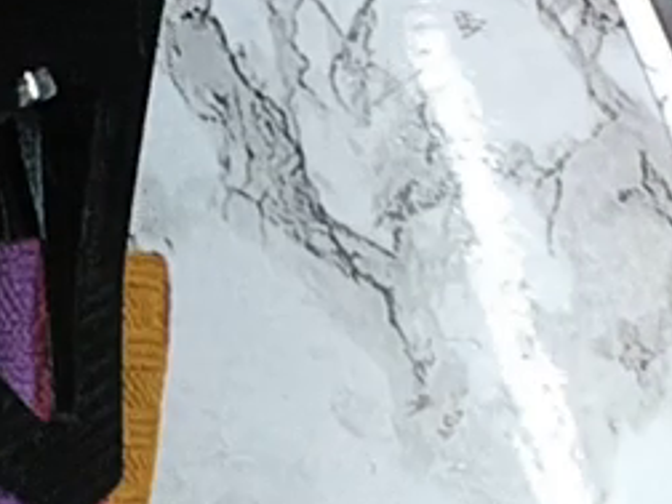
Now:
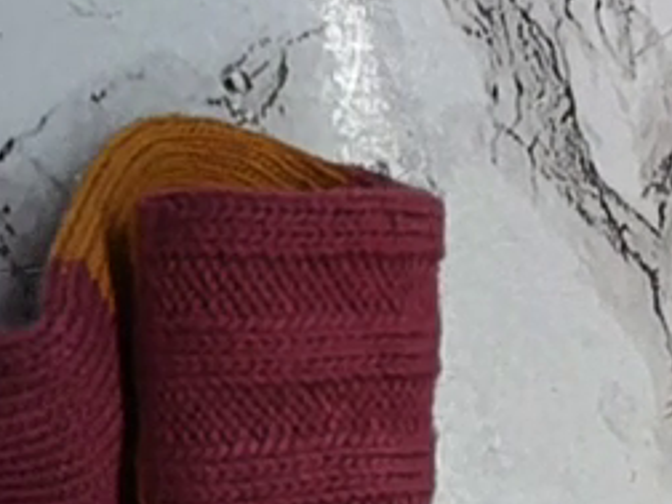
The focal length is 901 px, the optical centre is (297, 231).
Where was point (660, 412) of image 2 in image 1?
[399, 410]
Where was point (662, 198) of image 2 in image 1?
[398, 224]
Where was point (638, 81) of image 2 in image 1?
[373, 126]
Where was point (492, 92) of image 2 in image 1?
[224, 163]
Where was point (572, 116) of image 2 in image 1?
[301, 169]
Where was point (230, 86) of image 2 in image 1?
hidden
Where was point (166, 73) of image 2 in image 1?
out of view
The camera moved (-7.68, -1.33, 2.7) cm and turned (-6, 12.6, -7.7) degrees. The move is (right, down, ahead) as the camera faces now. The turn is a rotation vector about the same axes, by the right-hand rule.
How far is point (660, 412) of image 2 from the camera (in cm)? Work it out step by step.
In image 1: (399, 410)
Lens distortion: too large to triangulate
Depth by eye ≈ 13.2 cm
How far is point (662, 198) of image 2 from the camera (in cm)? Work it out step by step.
In image 1: (398, 224)
Lens distortion: too large to triangulate
Depth by eye ≈ 14.0 cm
